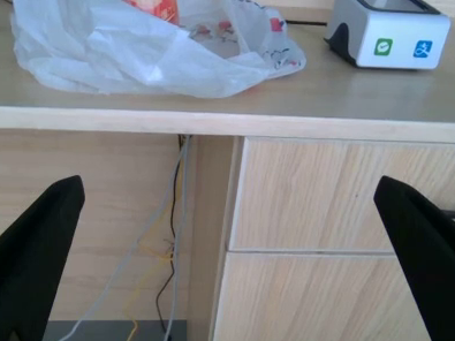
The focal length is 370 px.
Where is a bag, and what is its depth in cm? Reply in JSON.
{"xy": [96, 47], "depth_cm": 25.4}
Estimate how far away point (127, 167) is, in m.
0.843
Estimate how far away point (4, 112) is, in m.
0.310
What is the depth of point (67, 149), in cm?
81.3
